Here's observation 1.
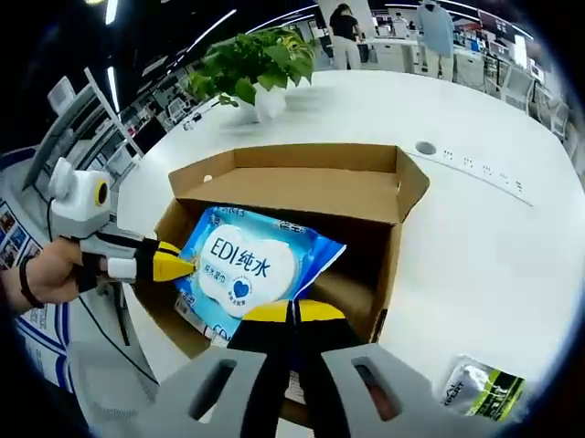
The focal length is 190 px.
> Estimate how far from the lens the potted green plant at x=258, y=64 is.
0.361 m
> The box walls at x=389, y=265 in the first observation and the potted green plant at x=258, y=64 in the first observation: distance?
0.501 m
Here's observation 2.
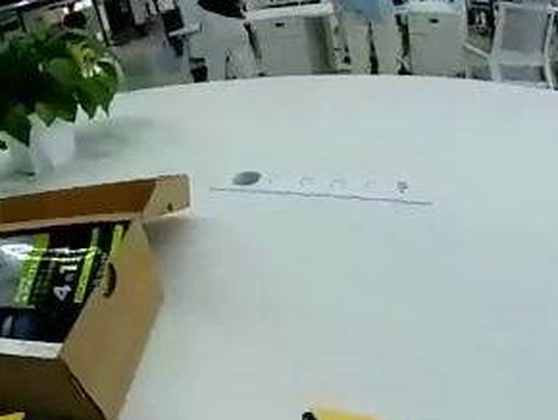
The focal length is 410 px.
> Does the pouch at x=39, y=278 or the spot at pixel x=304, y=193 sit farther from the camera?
The spot at pixel x=304, y=193
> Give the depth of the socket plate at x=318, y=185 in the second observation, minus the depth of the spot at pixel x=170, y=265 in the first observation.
0.359 m
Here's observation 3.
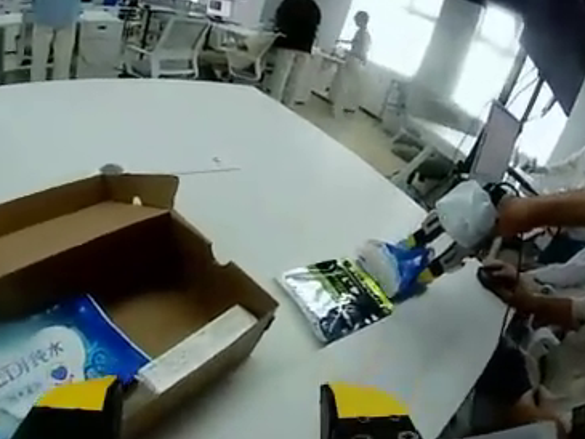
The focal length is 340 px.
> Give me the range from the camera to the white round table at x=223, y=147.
0.711 m
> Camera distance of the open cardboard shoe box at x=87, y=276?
0.277 m
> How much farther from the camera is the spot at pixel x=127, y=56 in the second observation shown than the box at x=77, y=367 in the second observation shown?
4.724 m
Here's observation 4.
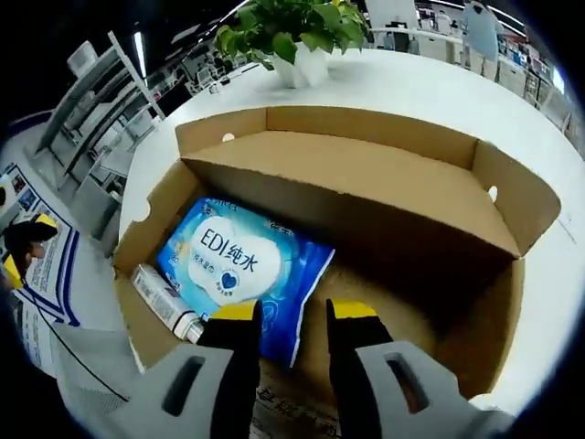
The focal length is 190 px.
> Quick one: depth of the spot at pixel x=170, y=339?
0.114 m
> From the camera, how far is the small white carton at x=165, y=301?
0.136 m
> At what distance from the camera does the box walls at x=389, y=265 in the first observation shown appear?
0.111 m
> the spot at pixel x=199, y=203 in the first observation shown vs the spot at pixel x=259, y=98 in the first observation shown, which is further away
The spot at pixel x=259, y=98 in the first observation shown
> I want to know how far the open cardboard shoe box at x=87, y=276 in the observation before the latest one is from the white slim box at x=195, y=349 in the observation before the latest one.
0.133 m
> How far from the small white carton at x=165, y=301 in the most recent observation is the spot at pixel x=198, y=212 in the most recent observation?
0.109 m
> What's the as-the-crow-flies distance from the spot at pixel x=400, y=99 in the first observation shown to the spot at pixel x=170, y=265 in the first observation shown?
0.605 m
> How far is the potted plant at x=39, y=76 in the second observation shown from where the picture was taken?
0.606 m
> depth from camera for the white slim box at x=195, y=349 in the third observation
0.250 m
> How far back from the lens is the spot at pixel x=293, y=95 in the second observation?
0.886 m
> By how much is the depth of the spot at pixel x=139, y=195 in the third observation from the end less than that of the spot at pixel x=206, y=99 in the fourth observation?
0.316 m
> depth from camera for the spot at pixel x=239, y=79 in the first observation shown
0.379 m
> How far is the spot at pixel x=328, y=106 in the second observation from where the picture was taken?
0.788 m
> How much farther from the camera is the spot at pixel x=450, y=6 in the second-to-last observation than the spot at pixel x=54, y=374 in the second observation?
3.316 m
